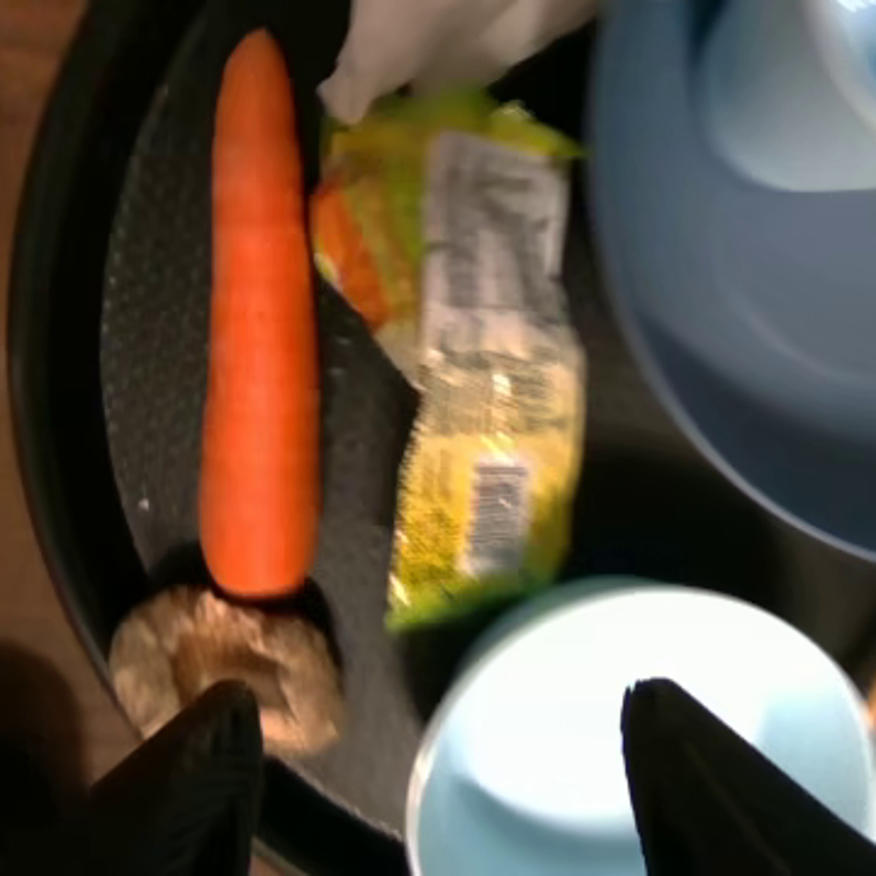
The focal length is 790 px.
Prompt: For a person standing where the camera is and facing the same way, which hand, left or right, is nearer to the orange carrot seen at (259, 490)?
Response: left

Prompt: Should the camera swing left or right to carry the orange carrot away from the centre of the view?
Response: right

